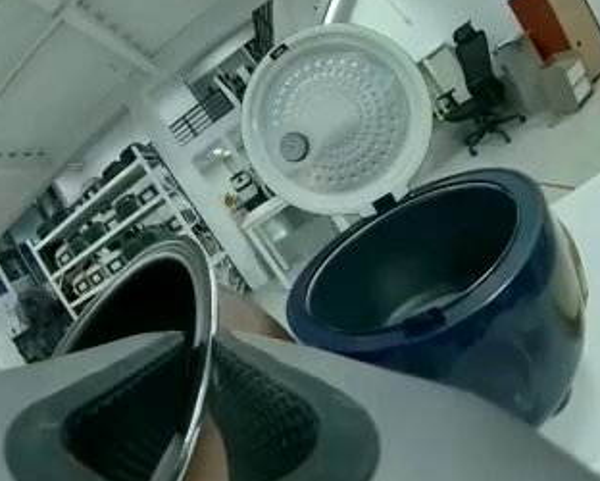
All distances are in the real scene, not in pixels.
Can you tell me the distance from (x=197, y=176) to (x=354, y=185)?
2.82m

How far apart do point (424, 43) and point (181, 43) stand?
3.20 metres

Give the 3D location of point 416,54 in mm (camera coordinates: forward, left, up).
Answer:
(3709, -1801, 2483)

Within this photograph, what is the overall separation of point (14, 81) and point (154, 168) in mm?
1565

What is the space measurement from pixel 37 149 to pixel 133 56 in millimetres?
1798

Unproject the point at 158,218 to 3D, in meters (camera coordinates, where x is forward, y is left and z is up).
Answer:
(2.806, 1.469, 0.204)

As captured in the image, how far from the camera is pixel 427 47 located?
11.400 ft

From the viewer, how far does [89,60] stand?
6.072 feet

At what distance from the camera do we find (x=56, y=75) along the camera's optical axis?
5.533 feet

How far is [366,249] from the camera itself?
39.6 cm

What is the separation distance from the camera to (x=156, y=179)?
248.5cm

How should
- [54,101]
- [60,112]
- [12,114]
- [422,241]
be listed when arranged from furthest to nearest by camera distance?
[60,112] > [54,101] > [12,114] > [422,241]

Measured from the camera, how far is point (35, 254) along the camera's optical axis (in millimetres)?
2563

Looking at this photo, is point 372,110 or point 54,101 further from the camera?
point 54,101

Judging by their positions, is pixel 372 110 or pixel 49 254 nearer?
pixel 372 110

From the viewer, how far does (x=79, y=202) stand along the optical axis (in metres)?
2.60

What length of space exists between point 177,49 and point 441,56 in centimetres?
309.8

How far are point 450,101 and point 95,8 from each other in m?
3.55

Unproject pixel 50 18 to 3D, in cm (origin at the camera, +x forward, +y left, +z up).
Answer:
(111.0, 160.0, 150.9)

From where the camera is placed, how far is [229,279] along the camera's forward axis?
2.92 metres

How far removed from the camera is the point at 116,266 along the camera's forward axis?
2.78m

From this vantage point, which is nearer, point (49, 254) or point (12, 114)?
point (12, 114)

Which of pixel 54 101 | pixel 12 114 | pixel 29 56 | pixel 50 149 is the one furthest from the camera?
pixel 50 149
